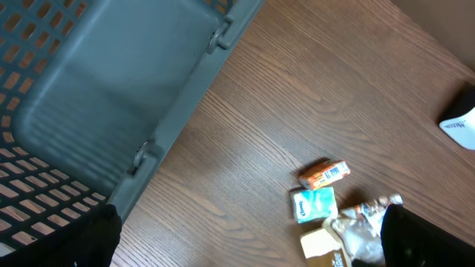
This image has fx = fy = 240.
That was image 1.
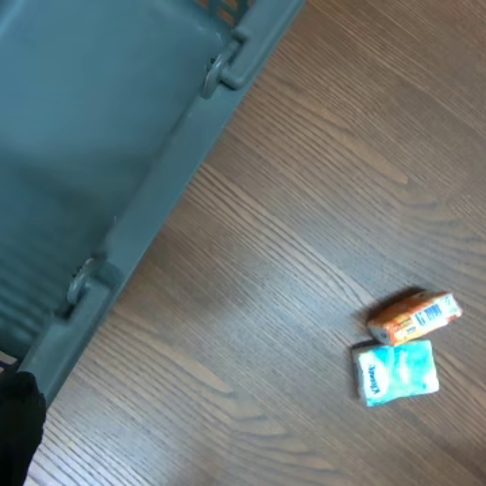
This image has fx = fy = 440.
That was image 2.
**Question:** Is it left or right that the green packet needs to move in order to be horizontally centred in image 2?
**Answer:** left

